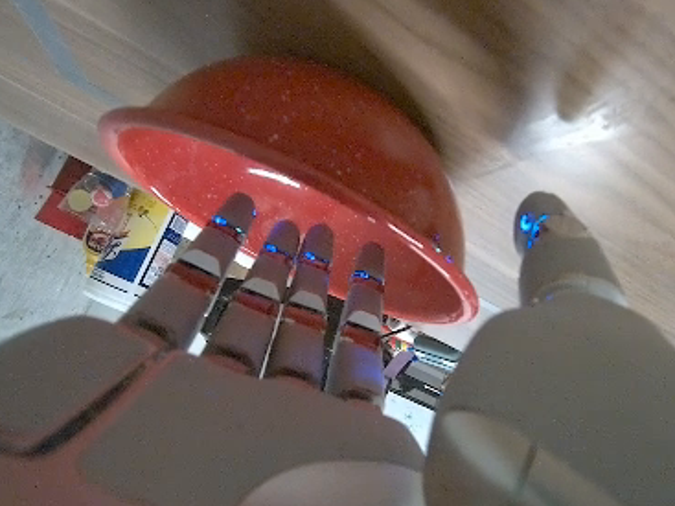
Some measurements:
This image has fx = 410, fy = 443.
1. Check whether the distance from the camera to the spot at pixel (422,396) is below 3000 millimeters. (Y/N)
Y
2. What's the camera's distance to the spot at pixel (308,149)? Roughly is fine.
111 millimeters
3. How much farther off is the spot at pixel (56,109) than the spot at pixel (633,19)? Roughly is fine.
269 millimeters
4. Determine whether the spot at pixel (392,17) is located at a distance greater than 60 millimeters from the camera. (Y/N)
Y
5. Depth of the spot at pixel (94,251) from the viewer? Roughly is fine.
831 millimeters
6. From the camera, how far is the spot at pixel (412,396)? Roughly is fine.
2286 millimeters
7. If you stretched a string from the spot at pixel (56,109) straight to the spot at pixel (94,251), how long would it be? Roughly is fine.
538 millimeters
